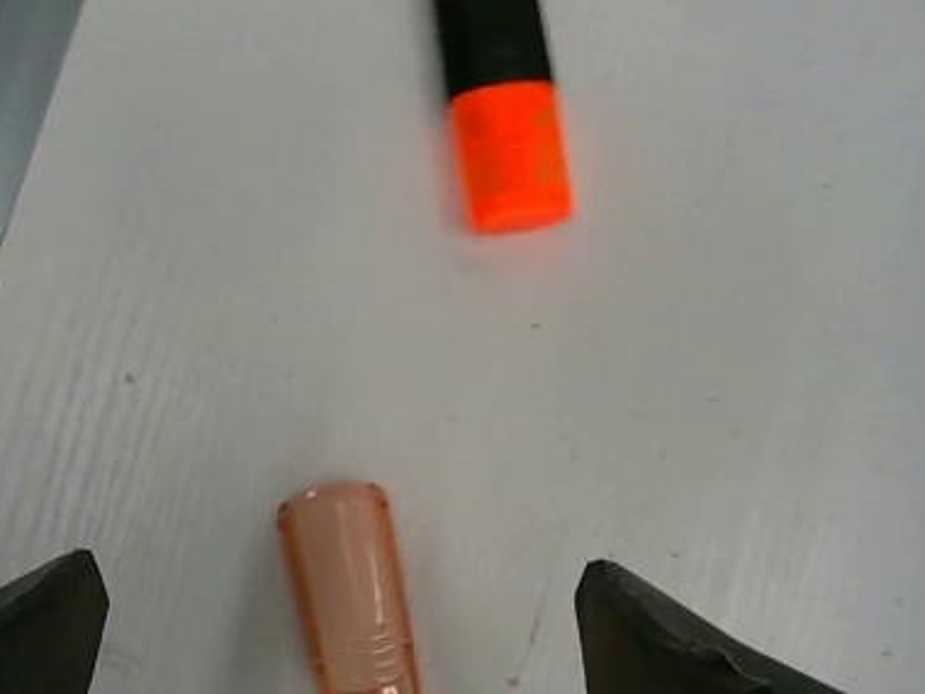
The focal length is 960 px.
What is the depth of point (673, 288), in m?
0.240
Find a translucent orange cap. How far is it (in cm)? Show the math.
Position in the image: (363, 661)
Endpoints: (316, 670), (415, 647)
Span in the image = sqrt((415 - 316)^2 + (670 - 647)^2) = 102 px
Actual span: about 2.4 cm
Depth = focal length * actual span / span in the image = 960 * 2.4 / 102 = 22.6 cm
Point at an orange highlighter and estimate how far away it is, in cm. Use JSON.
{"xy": [492, 23], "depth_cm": 22.4}
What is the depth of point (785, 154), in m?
0.242
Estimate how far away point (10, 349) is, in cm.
23.0
